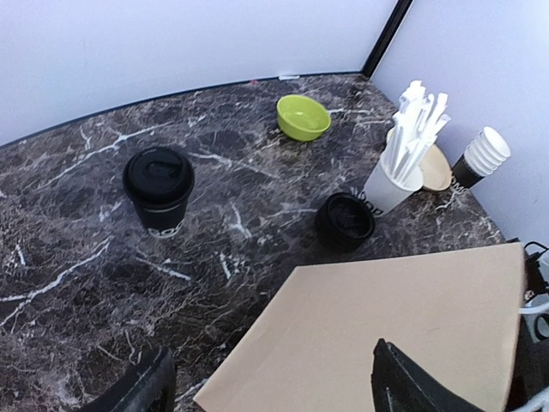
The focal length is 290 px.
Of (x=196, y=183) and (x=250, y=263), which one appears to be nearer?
(x=250, y=263)

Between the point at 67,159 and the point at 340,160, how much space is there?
530mm

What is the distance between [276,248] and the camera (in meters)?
0.447

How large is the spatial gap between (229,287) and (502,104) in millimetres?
797

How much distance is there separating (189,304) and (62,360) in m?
0.195

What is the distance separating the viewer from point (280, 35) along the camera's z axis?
62.9 cm

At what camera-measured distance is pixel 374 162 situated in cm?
61.9

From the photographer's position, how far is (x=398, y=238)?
51.9 centimetres

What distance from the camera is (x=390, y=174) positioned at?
17.15 inches

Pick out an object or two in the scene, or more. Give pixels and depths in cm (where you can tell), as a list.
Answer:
- flat tan disc [436,168]: 66.5 cm
- brown paper bag [386,318]
- small lime-green bowl [304,117]: 60.9 cm
- dark marble table [69,257]: 35.3 cm

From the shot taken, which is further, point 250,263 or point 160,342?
point 250,263

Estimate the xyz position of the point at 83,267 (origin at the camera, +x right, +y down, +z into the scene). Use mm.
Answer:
(-258, 84, 353)

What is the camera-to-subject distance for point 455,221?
591 mm

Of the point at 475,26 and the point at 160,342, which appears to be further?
the point at 475,26

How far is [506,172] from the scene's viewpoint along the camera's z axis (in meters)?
0.623

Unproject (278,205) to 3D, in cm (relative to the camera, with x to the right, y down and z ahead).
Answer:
(1.8, -0.3, 49.2)

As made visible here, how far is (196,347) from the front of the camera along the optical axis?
340mm

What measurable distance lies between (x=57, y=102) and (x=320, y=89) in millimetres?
626
